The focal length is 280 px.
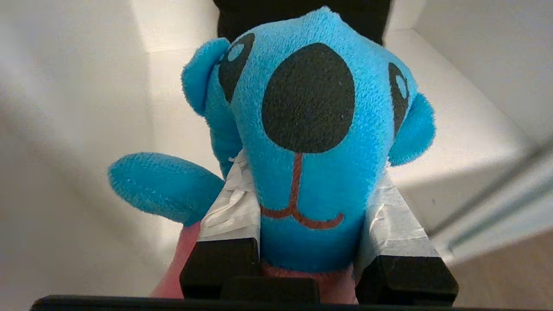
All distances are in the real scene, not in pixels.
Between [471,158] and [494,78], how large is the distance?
0.828ft

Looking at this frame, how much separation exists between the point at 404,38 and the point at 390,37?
0.04 m

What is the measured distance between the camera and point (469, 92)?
2.412 feet

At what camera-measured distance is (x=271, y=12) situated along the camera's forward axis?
61.3 cm

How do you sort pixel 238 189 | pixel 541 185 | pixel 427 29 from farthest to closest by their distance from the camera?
pixel 427 29
pixel 541 185
pixel 238 189

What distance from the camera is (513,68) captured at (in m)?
0.63

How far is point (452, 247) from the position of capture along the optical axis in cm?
83.0

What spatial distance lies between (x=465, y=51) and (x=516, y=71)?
0.15 meters

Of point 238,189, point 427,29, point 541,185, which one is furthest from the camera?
point 427,29

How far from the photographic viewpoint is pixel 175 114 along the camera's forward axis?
605 millimetres

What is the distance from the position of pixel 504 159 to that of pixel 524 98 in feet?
0.53

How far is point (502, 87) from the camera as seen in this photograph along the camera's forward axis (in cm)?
66.4

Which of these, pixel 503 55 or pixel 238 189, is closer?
pixel 238 189

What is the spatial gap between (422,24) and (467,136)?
0.44 metres

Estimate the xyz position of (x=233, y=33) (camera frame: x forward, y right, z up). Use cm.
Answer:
(63.4, -10.0, 28.4)

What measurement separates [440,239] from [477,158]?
0.40 meters

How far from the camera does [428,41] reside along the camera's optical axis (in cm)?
85.9

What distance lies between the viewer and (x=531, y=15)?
0.58 m

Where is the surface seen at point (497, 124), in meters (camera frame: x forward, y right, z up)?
(0.655, 0.520, 0.079)

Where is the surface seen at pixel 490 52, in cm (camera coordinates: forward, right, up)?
(67.6, 51.8, 25.8)

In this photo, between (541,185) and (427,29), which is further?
(427,29)

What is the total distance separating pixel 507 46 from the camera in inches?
25.06
